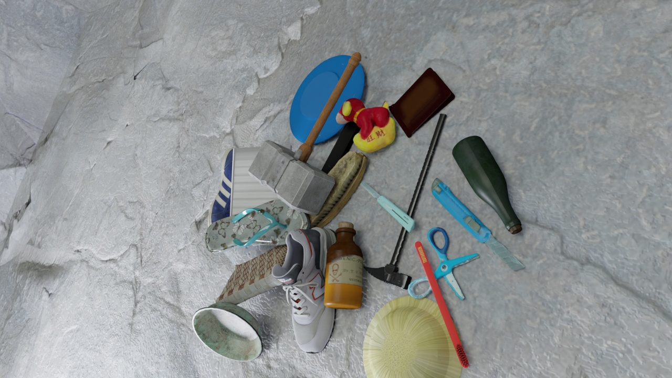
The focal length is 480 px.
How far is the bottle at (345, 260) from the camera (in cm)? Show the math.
Opposite edges: (346, 222), (342, 309)
Physical size across the view: about 16.1 cm
Size in pixels = sqrt((346 - 342)^2 + (309 - 222)^2) = 87 px
Distance = focal length * physical size / size in pixels = 480 * 16.1 / 87 = 88.8 cm
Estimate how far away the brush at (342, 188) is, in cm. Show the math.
Opposite edges: (361, 153), (311, 227)
Physical size across the view: about 18.1 cm
Size in pixels = sqrt((361 - 311)^2 + (227 - 153)^2) = 89 px
Distance = focal length * physical size / size in pixels = 480 * 18.1 / 89 = 97.6 cm
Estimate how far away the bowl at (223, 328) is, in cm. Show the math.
Opposite edges: (193, 328), (259, 328)
Physical size across the view: about 13.6 cm
Size in pixels = 259 - 193 = 66 px
Distance = focal length * physical size / size in pixels = 480 * 13.6 / 66 = 98.9 cm
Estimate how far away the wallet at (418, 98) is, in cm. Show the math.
Opposite edges: (397, 122), (443, 81)
Physical size across the view: about 11.9 cm
Size in pixels = sqrt((443 - 397)^2 + (122 - 81)^2) = 62 px
Distance = focal length * physical size / size in pixels = 480 * 11.9 / 62 = 92.1 cm
